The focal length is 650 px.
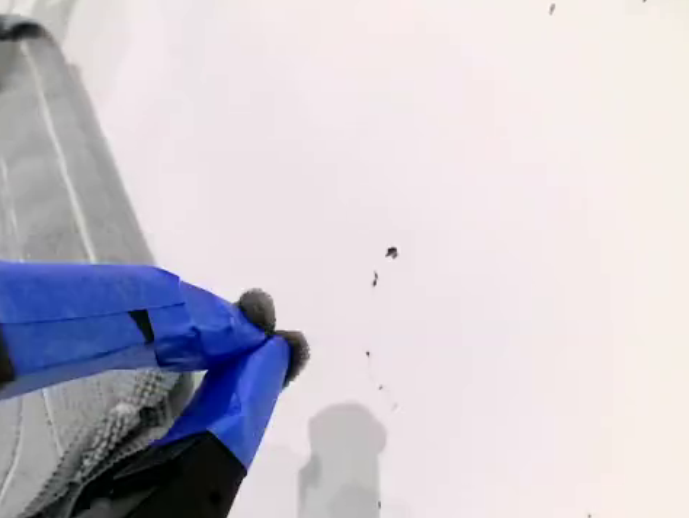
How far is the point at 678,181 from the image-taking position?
0.14m

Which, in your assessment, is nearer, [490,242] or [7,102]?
[490,242]

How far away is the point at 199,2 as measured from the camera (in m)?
0.30

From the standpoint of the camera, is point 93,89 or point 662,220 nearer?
point 662,220

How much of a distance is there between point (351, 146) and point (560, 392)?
0.330ft

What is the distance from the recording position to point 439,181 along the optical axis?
0.18 m

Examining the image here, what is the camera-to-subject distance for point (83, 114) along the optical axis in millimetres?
313

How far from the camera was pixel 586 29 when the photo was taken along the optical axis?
0.17m

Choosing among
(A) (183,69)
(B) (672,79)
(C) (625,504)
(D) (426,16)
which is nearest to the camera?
(C) (625,504)

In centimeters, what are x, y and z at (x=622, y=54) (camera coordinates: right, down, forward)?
(6.7, -4.9, 16.1)

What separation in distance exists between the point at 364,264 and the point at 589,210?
2.33 inches

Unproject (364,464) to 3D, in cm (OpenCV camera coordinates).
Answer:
(0.5, 4.8, 15.3)

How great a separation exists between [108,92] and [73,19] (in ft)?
0.32

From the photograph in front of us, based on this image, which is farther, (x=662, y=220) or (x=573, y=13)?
(x=573, y=13)

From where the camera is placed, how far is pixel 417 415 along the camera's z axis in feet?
0.49

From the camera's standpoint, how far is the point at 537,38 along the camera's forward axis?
178 millimetres

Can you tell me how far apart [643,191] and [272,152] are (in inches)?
4.76

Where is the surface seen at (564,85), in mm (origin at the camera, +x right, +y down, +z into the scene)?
(55, -43, 167)

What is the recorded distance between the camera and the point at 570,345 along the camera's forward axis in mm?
138

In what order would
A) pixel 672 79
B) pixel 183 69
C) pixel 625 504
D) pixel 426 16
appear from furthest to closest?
1. pixel 183 69
2. pixel 426 16
3. pixel 672 79
4. pixel 625 504

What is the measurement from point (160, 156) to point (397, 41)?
0.357ft

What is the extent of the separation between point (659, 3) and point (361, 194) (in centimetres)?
8.7

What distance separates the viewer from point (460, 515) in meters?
0.14
